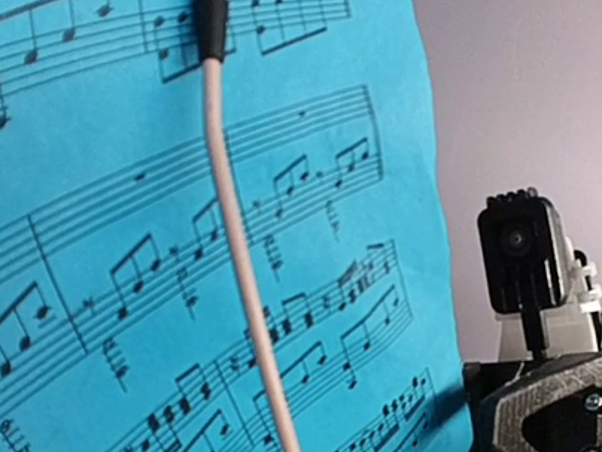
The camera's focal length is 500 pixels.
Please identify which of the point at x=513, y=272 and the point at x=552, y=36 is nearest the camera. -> The point at x=513, y=272, it seems.
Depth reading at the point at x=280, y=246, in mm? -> Somewhere near 99 mm.
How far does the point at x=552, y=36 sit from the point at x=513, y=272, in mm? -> They're about 446 mm apart.
